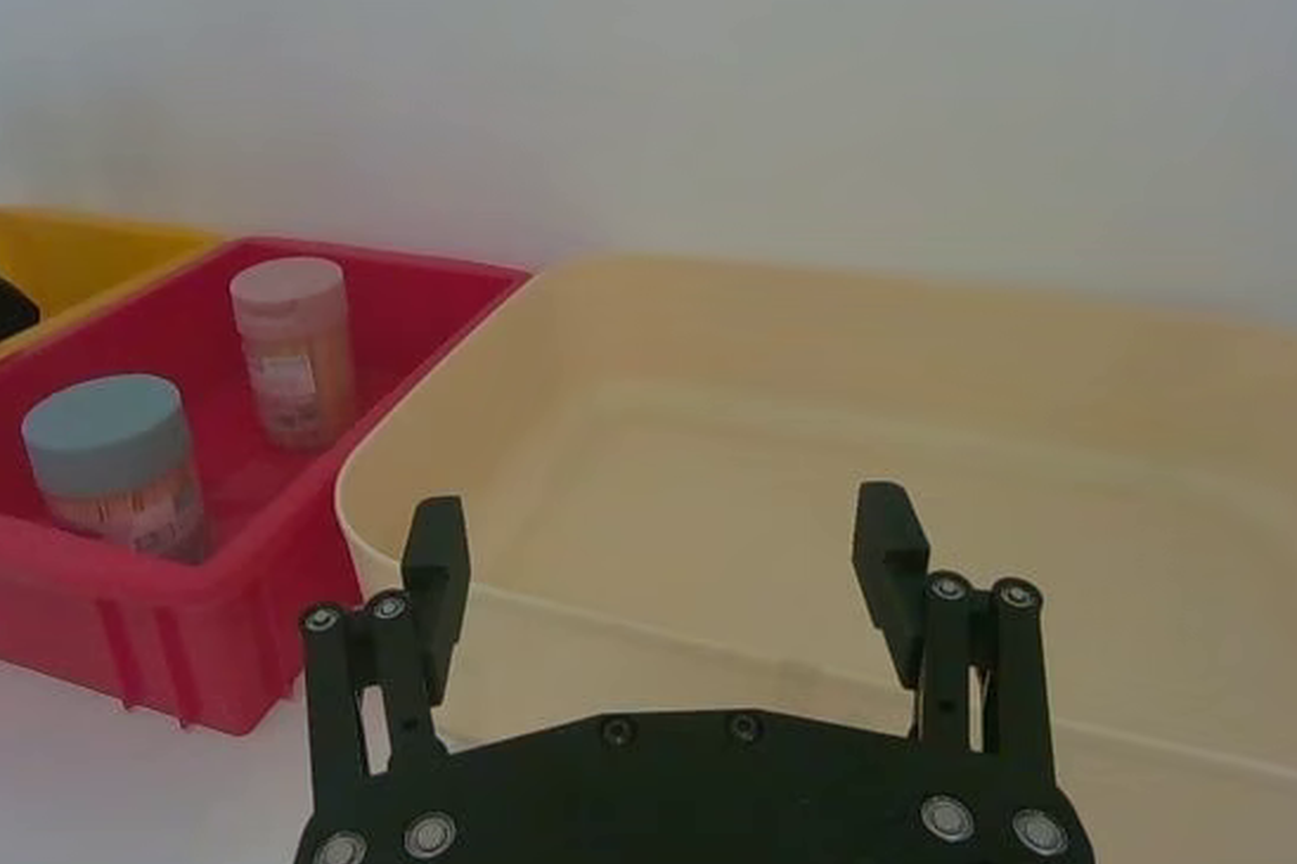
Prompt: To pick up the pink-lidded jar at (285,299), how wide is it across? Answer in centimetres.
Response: 4.5

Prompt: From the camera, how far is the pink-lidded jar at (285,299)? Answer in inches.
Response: 15.9

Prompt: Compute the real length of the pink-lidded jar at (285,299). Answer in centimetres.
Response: 9.0

